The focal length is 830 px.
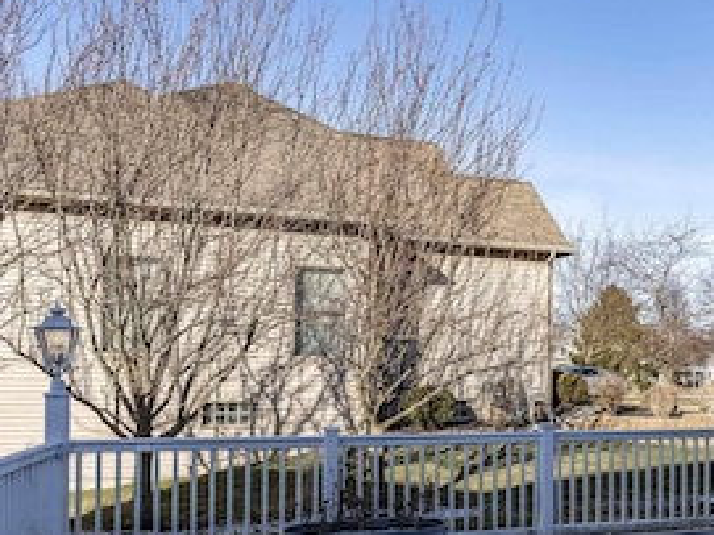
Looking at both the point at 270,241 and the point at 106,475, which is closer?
the point at 270,241

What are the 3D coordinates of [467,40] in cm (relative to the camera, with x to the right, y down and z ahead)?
(117, -226, 868)

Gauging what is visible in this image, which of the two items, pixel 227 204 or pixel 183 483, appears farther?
pixel 183 483

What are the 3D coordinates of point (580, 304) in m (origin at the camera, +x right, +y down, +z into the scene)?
(4.95, 0.81, 17.74)

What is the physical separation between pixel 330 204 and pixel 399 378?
182 centimetres

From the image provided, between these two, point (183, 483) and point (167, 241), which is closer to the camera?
point (167, 241)

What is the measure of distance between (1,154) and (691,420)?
13.0 meters

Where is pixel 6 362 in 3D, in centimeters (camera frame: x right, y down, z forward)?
(-381, 113, 1003)

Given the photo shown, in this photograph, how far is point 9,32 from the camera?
8.01 meters

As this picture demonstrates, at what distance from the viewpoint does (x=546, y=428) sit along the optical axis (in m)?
5.86

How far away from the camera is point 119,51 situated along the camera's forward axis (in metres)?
8.11

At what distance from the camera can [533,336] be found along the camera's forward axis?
33.6 feet

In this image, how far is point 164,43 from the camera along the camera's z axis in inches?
320

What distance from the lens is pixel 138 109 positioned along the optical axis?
7913mm

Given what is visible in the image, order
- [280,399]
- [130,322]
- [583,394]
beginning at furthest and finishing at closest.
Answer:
[583,394]
[280,399]
[130,322]

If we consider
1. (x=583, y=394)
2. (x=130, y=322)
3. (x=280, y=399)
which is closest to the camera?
(x=130, y=322)

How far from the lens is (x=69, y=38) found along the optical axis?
8119 millimetres

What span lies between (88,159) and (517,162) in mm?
4037

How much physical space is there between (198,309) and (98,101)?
1949mm

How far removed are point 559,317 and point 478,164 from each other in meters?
9.30

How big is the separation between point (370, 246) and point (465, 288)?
119 centimetres

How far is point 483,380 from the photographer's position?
10.5 metres

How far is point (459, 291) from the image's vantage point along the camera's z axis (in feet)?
28.5
